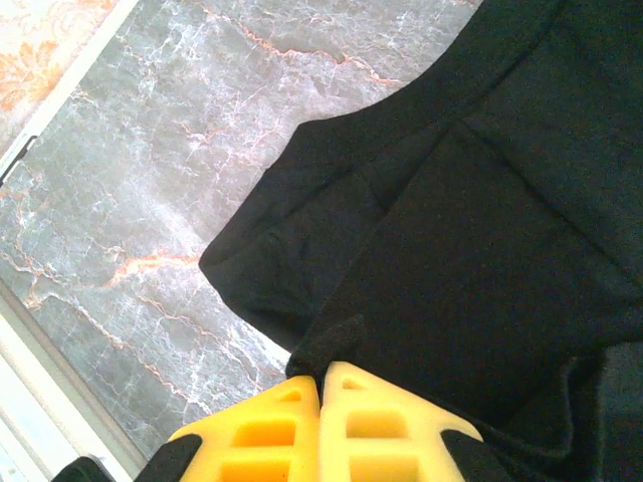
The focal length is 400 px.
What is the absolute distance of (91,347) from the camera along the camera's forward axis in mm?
232

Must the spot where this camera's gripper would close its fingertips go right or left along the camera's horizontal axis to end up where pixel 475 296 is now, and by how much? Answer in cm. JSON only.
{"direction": "right", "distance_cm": 7.0}

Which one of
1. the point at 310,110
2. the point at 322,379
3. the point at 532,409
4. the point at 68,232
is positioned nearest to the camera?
the point at 322,379

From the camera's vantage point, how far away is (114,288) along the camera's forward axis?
0.23 m

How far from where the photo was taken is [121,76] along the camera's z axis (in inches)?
8.75

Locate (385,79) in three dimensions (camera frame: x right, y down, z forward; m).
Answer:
(0.033, -0.078, 0.189)

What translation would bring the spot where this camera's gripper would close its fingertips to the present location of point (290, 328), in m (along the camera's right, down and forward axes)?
(-0.014, 0.007, 0.097)

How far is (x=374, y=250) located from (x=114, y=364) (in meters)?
0.17

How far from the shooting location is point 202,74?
0.21 metres

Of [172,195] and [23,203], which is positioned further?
[23,203]

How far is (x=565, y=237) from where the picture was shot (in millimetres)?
171

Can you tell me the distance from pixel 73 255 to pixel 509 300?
0.24m

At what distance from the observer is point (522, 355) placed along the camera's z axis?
172 mm

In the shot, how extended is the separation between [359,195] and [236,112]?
8.0cm

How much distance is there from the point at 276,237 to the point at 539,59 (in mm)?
141

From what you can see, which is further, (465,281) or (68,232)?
(68,232)

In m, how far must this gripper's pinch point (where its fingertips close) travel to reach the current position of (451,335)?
0.10

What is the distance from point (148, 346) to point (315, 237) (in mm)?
119

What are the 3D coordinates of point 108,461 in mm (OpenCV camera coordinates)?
(-125, 131, 234)

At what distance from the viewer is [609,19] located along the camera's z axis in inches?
6.47

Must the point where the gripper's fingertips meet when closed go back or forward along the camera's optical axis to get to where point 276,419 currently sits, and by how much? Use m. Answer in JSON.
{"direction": "back", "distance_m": 0.022}

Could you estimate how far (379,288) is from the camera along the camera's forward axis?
186mm

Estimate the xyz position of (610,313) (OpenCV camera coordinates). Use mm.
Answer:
(123, 30, 164)

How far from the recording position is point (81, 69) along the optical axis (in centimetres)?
22.8

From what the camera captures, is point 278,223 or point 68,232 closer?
point 278,223

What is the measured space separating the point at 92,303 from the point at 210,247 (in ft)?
0.31

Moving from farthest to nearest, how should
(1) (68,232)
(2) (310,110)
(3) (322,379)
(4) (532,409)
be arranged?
(1) (68,232)
(2) (310,110)
(4) (532,409)
(3) (322,379)
